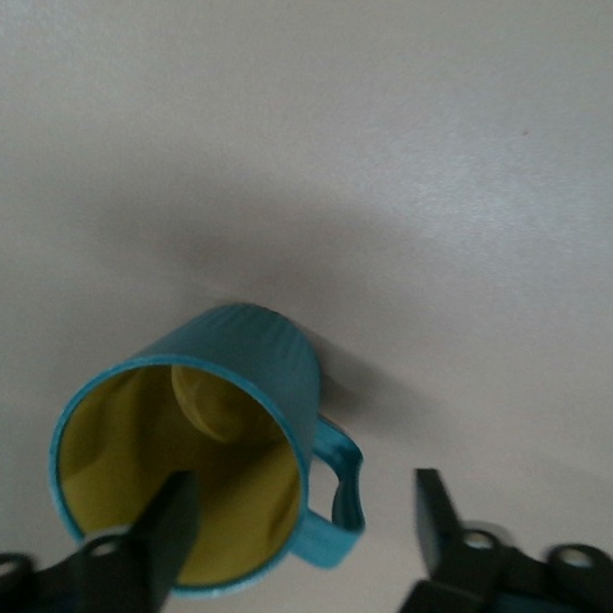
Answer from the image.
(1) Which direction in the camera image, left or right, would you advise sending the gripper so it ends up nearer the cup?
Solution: Left
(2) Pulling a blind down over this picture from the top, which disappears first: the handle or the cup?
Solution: The cup
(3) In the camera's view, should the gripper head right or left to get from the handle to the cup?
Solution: Left
